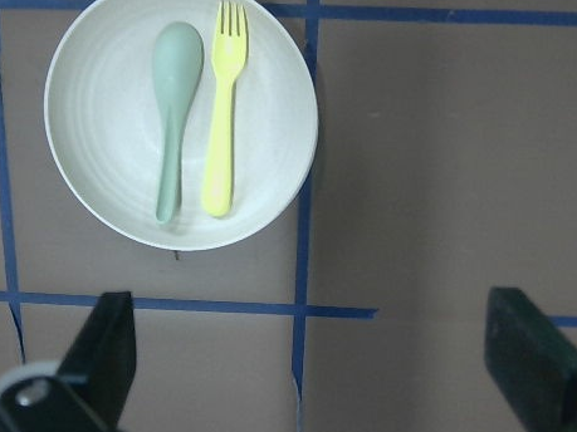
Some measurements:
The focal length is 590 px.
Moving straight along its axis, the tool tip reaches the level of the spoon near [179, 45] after 27.9 centimetres.
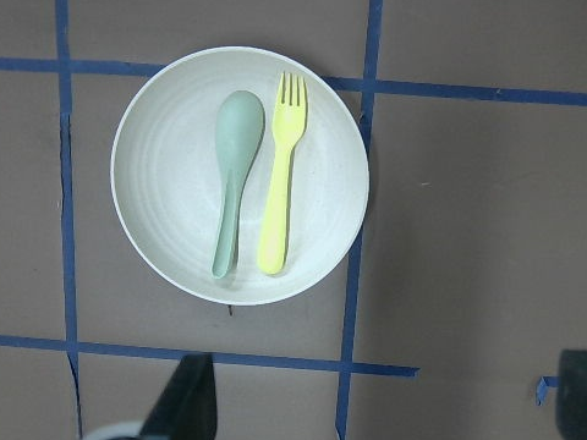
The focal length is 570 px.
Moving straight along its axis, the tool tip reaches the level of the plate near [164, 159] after 29.9 centimetres.
